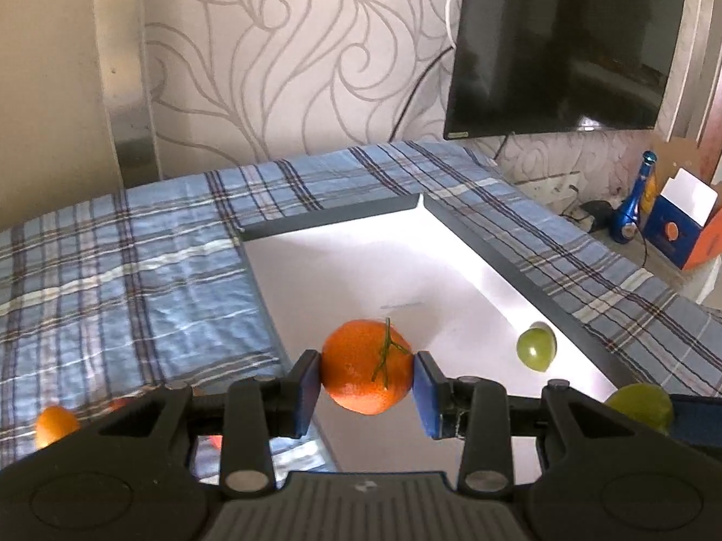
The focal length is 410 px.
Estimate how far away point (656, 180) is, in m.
1.08
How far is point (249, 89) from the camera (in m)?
0.52
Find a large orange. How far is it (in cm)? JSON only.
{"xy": [367, 362], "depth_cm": 13.8}
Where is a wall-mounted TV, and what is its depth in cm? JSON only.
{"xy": [572, 15], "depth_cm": 60.4}
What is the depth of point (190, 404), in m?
0.09
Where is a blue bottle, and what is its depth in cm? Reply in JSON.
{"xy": [626, 220], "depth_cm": 106.9}
